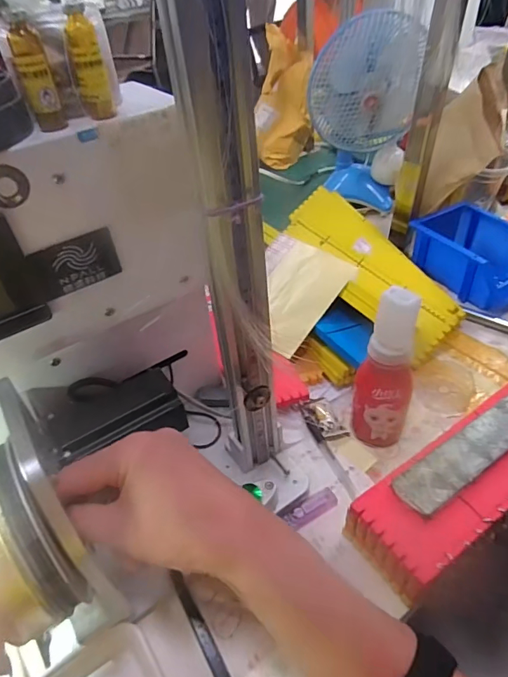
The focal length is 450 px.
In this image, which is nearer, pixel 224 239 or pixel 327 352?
pixel 224 239

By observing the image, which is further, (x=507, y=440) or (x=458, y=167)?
(x=458, y=167)

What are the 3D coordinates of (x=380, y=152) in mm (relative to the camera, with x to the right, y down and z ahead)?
(236, -348, 847)

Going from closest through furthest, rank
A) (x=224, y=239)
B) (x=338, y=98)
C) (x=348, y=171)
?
(x=224, y=239) → (x=338, y=98) → (x=348, y=171)

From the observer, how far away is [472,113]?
628mm

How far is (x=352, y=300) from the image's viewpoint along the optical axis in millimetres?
574

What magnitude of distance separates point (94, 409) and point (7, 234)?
0.577 ft

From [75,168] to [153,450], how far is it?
192 millimetres

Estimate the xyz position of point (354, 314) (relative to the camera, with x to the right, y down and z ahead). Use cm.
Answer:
(12.7, -3.0, 57.3)

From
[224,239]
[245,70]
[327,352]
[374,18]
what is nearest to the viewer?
[245,70]

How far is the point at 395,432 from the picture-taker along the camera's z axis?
0.488 meters

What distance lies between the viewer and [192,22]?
0.212m

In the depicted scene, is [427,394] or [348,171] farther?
[348,171]

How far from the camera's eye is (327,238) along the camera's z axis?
2.457 ft

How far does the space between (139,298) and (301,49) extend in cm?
97.6

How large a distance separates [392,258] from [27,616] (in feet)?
2.006

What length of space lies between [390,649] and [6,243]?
13.56 inches

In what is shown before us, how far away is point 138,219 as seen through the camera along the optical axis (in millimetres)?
340

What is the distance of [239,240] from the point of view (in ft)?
0.970

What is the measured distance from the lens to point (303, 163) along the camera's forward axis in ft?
3.757

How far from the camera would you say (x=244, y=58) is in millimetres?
238

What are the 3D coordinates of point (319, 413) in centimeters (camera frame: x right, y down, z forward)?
(7.5, 8.6, 51.9)

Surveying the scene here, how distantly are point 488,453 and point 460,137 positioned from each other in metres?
0.465
